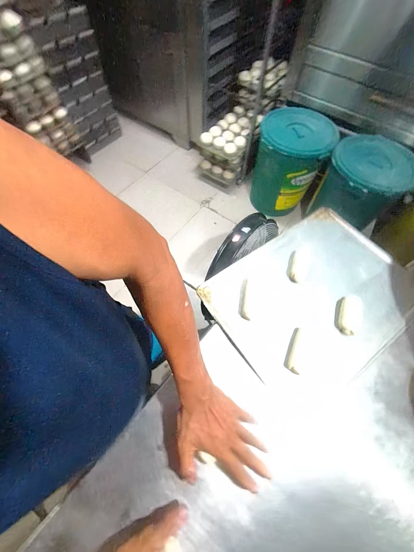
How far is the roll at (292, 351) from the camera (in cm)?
45.7
